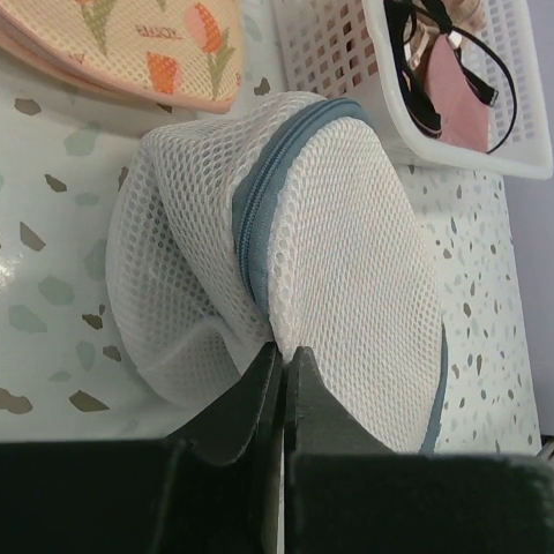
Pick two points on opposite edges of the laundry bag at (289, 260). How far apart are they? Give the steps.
Actual span ≈ 15.0 cm
Opposite edges: (110, 231), (435, 285)
Span in pixels = √((435 - 110)² + (285 - 231)²) = 329 px
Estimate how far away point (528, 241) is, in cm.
71.5
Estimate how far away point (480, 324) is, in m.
0.551
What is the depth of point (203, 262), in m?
0.148
